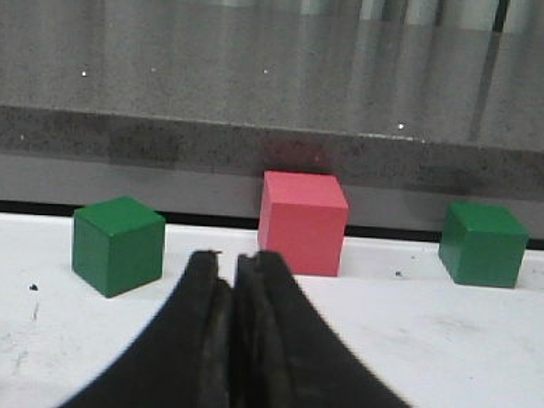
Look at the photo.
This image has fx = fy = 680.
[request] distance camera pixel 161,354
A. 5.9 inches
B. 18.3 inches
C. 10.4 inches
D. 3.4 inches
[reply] D
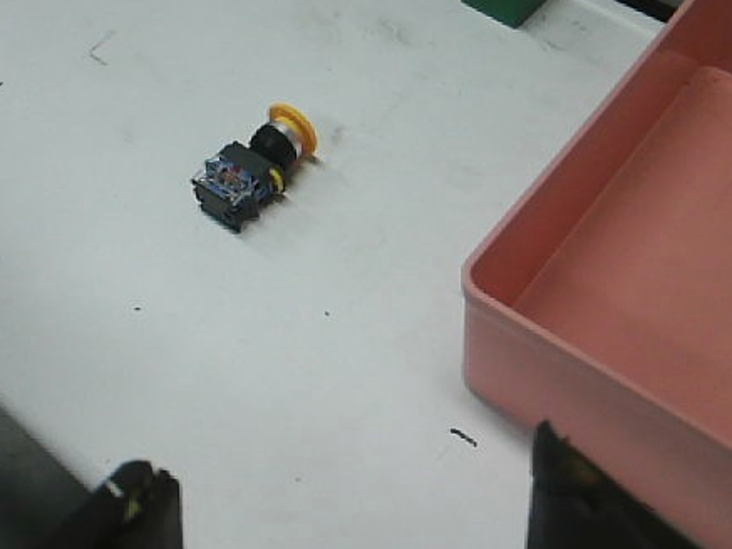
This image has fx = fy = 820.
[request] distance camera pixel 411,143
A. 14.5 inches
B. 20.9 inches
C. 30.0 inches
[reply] B
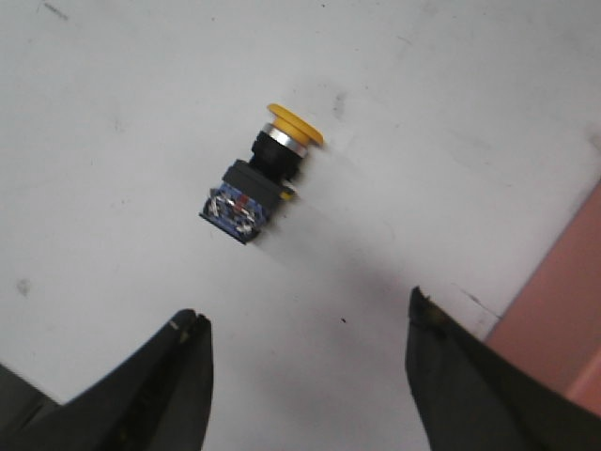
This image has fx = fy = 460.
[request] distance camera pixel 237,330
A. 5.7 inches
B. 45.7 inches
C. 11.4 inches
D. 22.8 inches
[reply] C
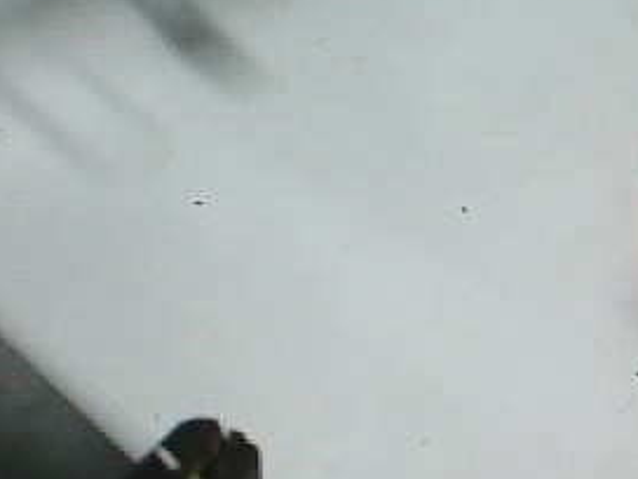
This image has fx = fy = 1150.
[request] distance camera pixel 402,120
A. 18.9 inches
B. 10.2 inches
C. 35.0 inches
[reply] A
